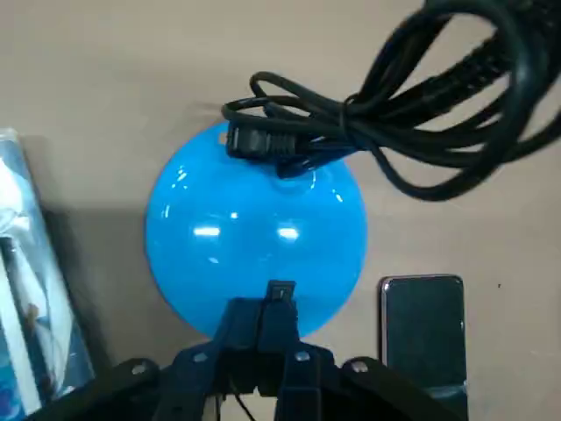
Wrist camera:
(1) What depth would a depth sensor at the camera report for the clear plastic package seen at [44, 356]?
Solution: 16.1 cm
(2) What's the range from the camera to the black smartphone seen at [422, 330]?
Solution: 24.6 cm
